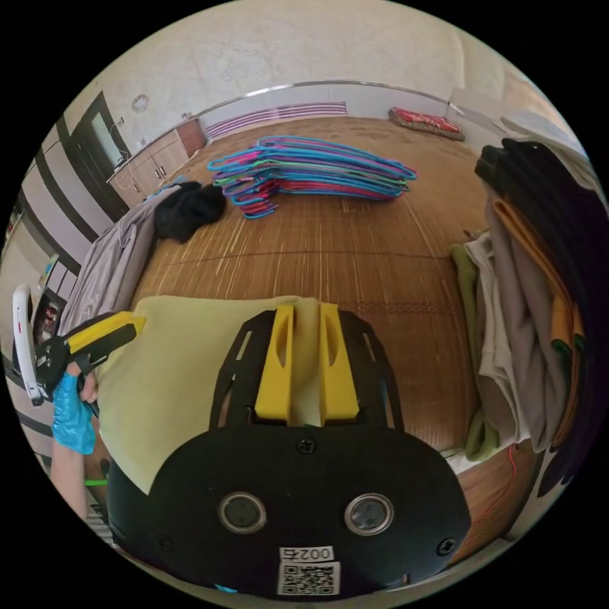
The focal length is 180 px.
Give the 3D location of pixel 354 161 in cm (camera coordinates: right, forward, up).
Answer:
(8.1, 23.5, 24.6)

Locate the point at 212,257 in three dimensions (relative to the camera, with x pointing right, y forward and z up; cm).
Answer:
(-19.5, 32.6, 10.0)

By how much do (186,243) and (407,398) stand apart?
53.5cm

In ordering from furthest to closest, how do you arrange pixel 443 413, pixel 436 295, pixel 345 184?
pixel 345 184 → pixel 436 295 → pixel 443 413

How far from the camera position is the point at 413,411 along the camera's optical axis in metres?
0.175

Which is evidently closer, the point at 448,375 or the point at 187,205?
the point at 448,375

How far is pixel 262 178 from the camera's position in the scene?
30.9cm

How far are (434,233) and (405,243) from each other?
0.304 feet

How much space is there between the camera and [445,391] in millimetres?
177

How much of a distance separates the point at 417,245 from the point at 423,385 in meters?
0.245

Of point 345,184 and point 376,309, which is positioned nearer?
point 376,309

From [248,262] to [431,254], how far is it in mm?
338

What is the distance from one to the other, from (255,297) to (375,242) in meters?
0.231

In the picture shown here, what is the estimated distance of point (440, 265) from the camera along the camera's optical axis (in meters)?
0.261

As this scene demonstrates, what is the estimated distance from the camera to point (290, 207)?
37.1cm

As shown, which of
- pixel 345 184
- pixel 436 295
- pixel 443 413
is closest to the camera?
pixel 443 413

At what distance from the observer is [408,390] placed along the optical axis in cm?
18.7

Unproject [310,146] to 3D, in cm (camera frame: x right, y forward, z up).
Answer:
(0.6, 25.2, 30.0)

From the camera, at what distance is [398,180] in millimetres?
246

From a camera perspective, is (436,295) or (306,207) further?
(306,207)

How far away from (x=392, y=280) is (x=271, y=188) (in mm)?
332

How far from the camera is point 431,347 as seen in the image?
206mm

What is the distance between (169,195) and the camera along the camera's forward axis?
0.401 m
